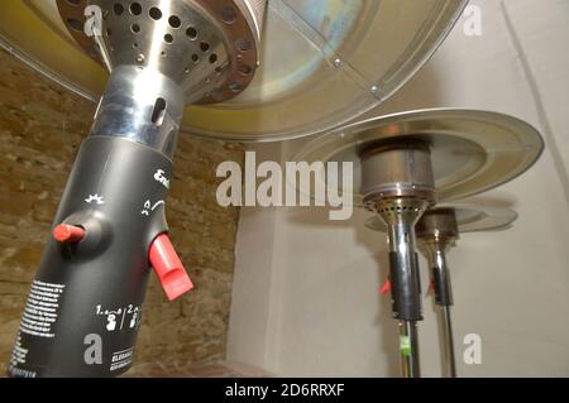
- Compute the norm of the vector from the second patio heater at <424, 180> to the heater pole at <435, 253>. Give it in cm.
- 55.1 cm
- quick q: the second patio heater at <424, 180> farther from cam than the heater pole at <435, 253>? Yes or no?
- no
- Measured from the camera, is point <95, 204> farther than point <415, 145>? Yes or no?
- no
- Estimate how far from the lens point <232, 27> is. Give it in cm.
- 85.4 cm
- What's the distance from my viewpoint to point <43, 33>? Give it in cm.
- 102.4 cm
